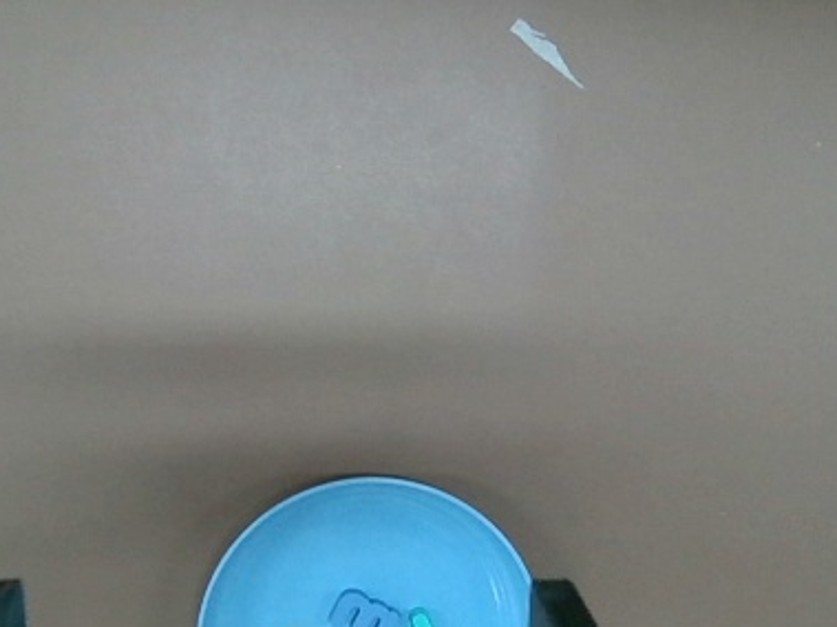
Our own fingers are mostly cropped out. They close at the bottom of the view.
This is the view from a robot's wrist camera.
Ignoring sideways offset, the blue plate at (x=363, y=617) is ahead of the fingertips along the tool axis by 32.1 cm.
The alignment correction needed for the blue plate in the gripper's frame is 2.7 cm to the right and 16.7 cm down.
